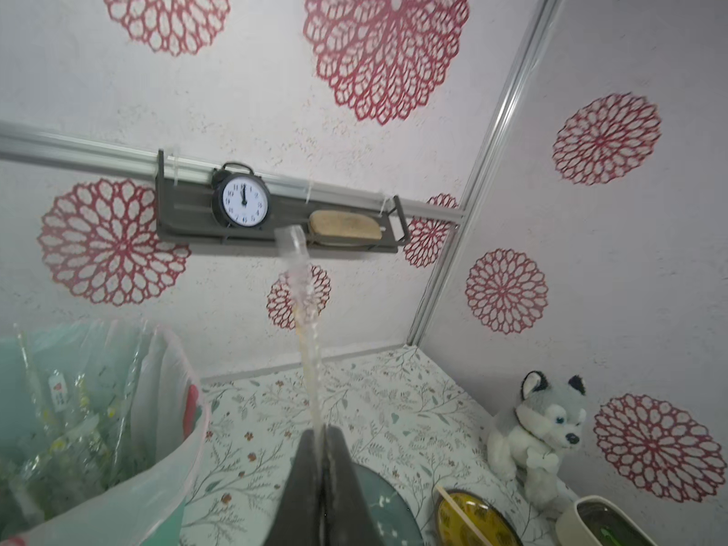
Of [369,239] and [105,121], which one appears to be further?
[369,239]

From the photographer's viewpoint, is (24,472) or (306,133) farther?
(306,133)

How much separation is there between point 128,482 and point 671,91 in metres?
0.957

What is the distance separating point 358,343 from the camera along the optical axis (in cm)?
89.9

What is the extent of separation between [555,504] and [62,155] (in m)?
1.010

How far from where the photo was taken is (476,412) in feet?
2.784

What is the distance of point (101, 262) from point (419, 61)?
67.8cm

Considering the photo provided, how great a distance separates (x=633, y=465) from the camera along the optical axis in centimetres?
66.8

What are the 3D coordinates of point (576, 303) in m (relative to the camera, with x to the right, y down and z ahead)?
(0.467, 0.063, 0.741)

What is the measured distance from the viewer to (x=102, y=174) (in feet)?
1.328

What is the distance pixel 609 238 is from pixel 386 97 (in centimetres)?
53.8

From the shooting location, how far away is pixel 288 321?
2.357ft

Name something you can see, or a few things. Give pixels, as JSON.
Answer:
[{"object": "packaging", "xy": [301, 302]}]

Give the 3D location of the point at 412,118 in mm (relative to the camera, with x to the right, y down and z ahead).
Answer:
(100, -314, 675)

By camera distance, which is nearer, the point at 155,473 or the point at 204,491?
the point at 155,473

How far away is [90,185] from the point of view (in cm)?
40.1

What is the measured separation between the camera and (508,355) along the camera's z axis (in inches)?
33.70

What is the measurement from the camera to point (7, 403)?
0.899ft
